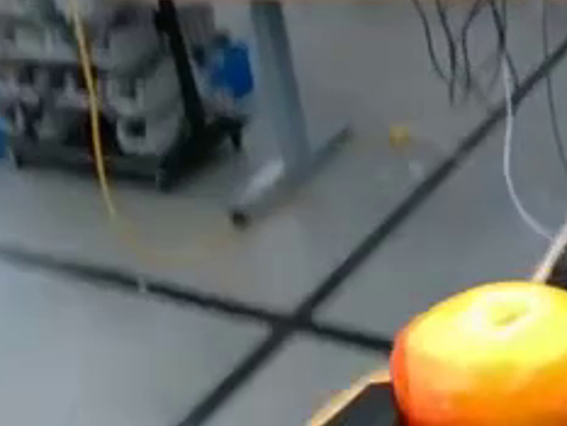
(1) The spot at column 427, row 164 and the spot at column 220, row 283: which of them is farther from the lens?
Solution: The spot at column 427, row 164
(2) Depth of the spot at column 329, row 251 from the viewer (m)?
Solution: Roughly 2.48 m
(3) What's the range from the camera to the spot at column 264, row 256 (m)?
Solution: Roughly 2.53 m
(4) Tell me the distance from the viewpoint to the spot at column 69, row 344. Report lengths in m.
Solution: Roughly 2.32 m
